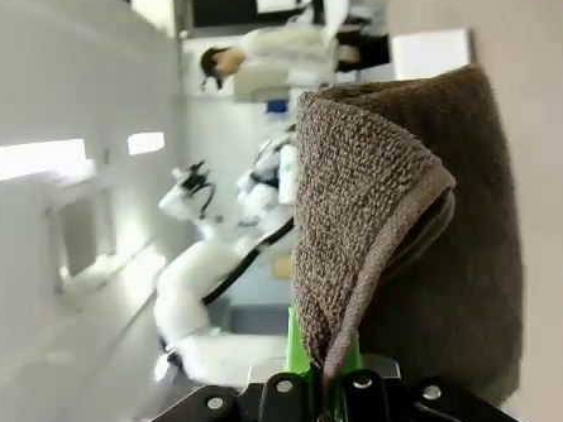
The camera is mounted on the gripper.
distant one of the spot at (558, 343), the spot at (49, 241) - the spot at (49, 241)
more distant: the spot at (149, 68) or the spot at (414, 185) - the spot at (149, 68)
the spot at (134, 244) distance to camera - 4.11 m
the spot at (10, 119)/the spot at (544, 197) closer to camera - the spot at (544, 197)
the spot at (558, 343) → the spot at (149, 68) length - 5.11 m
